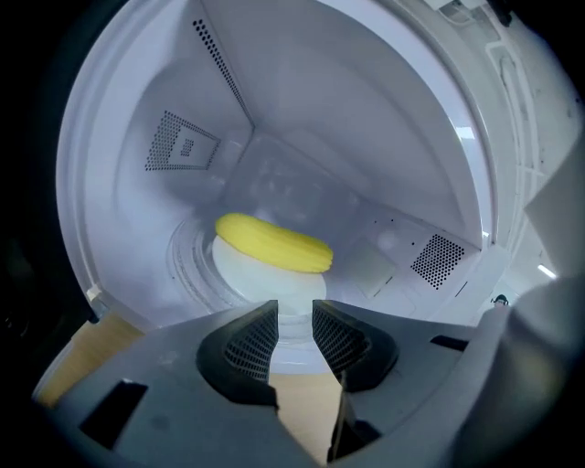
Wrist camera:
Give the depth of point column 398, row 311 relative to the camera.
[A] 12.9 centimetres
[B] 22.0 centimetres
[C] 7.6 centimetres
A
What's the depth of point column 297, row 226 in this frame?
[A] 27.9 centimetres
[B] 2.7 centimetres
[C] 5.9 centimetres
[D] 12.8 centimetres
A
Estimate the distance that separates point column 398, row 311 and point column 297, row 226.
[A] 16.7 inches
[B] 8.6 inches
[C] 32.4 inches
B
